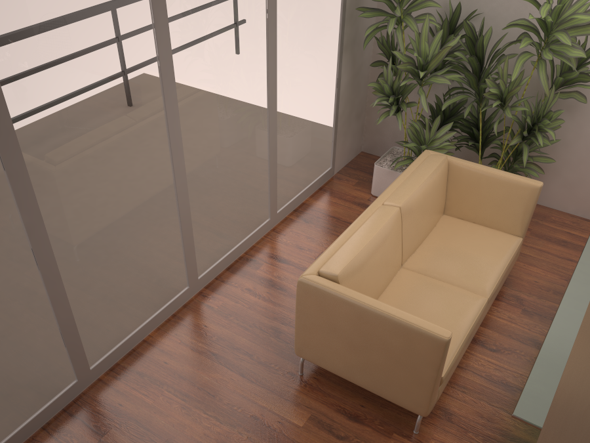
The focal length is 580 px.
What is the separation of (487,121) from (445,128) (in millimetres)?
363

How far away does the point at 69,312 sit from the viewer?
10.2 ft

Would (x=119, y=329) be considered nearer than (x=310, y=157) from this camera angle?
Yes

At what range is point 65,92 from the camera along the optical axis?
2704mm

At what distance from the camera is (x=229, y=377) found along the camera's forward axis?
3.56m

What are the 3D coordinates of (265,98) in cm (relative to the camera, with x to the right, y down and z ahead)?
(-21, -86, 417)

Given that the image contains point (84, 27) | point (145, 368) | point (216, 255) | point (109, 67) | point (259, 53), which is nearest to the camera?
point (84, 27)

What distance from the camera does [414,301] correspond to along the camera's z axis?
3553 mm

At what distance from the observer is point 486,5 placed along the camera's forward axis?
4748 millimetres

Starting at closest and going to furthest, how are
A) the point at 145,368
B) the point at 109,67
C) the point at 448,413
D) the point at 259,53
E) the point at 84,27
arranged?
1. the point at 84,27
2. the point at 109,67
3. the point at 448,413
4. the point at 145,368
5. the point at 259,53

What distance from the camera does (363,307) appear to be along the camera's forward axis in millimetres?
2985

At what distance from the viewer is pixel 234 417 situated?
3.31 m

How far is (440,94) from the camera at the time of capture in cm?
529

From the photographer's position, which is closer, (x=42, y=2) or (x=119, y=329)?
(x=42, y=2)

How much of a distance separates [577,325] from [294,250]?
2.16 m

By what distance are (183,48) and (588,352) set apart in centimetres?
334

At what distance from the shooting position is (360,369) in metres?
3.23

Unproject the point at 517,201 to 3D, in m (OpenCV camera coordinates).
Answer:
(1.54, -0.13, 4.08)

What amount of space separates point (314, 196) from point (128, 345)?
7.56ft

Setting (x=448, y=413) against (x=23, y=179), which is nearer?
(x=23, y=179)

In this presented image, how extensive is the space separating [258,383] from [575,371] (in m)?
3.47

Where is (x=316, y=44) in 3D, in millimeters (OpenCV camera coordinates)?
(165, -1334, 4539)

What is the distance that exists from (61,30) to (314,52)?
7.63ft
